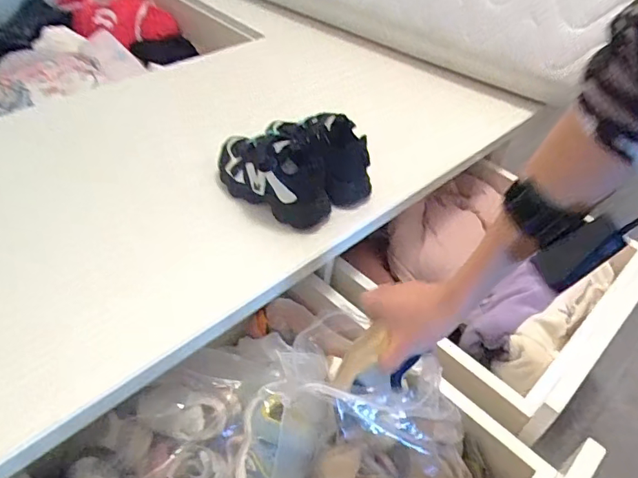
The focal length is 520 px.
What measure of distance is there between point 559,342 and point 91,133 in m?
0.814

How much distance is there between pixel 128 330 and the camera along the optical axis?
2.534 ft

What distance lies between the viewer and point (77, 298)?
0.745m

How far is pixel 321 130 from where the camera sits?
724 mm

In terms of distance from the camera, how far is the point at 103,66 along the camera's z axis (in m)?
1.035

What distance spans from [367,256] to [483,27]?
49.4 centimetres

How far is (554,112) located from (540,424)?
2.050 ft

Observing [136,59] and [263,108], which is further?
[263,108]

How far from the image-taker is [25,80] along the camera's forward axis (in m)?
0.984

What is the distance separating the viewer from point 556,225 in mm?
428

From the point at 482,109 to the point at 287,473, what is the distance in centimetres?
77.2

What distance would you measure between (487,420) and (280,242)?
34.5 centimetres

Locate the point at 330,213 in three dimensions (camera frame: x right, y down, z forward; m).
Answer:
(0.016, -0.035, 0.713)

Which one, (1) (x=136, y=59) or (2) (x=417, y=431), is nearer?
(2) (x=417, y=431)

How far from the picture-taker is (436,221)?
933 millimetres

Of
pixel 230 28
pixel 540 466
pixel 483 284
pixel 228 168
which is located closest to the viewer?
pixel 483 284

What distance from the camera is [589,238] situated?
1.341ft

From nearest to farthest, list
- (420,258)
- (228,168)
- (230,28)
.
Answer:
(228,168), (420,258), (230,28)

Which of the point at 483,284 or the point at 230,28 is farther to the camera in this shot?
the point at 230,28

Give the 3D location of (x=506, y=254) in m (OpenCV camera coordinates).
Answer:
(0.164, 0.014, 0.455)

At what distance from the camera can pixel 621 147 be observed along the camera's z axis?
1.266 ft

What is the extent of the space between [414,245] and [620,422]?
23.18 inches

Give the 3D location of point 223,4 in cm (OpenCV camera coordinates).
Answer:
(-21.8, -53.8, 119.0)
